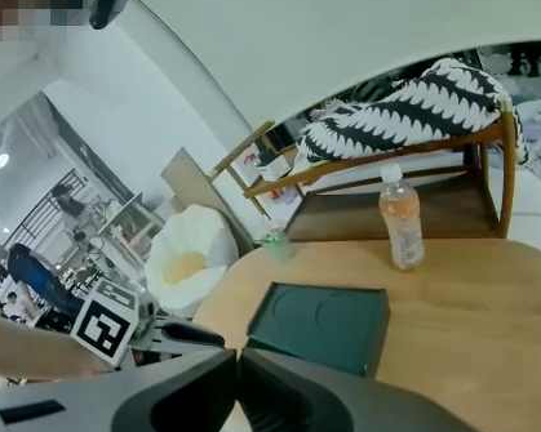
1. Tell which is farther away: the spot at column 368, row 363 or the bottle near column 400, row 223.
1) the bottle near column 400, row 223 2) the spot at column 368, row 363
1)
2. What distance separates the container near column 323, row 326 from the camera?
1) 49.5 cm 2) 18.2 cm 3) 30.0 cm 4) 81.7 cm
3)
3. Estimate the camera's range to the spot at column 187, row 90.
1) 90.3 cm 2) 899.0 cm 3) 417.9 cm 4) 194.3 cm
1)
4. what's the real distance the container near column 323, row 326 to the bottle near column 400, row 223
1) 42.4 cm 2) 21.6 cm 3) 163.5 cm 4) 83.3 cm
2)
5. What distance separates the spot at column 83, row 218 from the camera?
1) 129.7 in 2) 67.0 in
2)
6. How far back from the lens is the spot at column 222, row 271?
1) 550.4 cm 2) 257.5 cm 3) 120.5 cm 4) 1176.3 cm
3)
